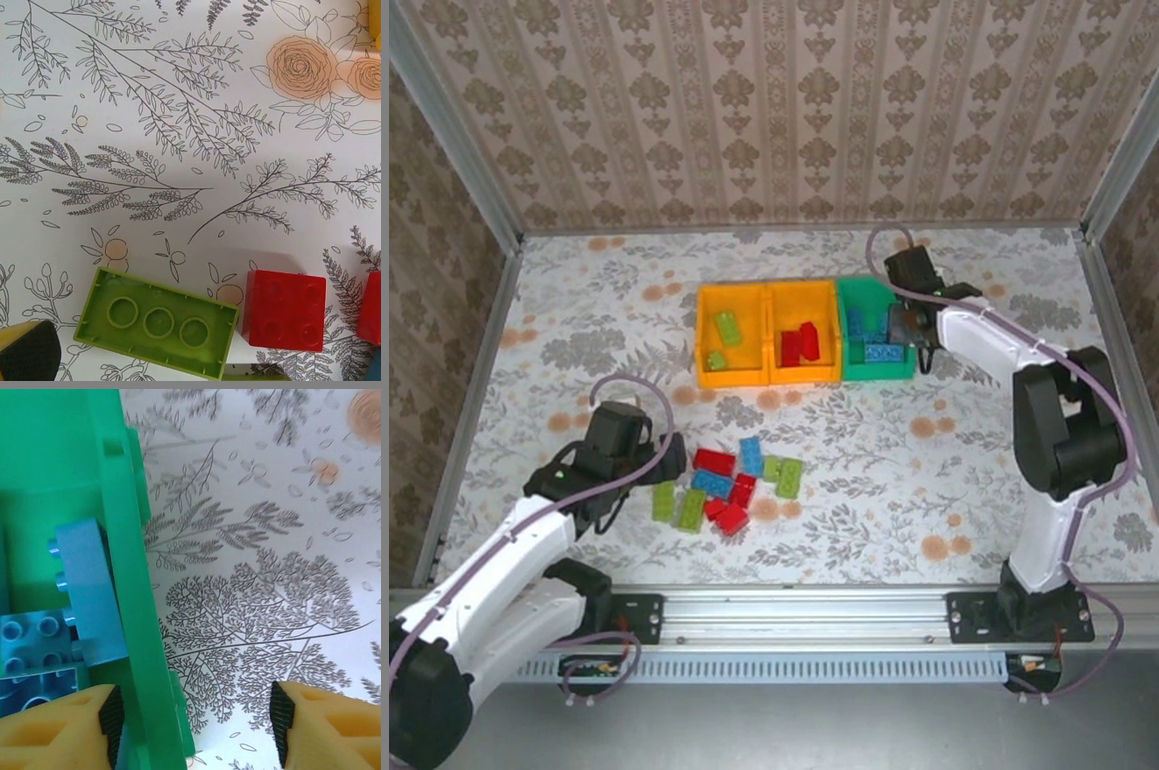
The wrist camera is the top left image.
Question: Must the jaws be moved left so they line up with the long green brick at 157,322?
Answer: yep

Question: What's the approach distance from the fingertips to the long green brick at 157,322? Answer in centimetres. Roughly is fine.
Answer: 4 centimetres

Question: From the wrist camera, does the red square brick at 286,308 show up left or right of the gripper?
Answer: right

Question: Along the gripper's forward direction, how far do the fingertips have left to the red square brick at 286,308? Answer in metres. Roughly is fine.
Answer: 0.04 metres

